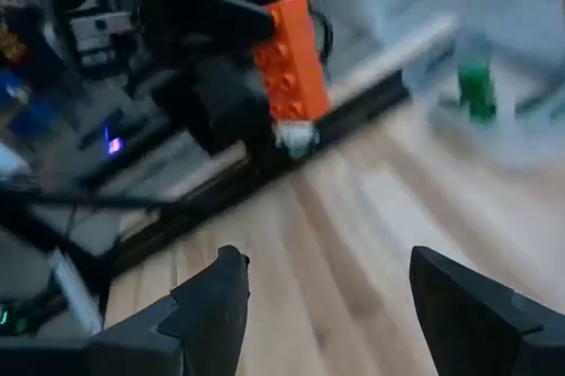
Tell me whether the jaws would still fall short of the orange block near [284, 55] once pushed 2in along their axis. Yes
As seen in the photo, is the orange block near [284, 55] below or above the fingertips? In the photo, the orange block near [284, 55] is above the fingertips.
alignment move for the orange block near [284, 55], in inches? For a straight-on approach to the orange block near [284, 55], shift the end effector 0.7in to the left and 2.4in up.
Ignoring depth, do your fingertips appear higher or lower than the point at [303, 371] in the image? The fingertips are higher in the image.
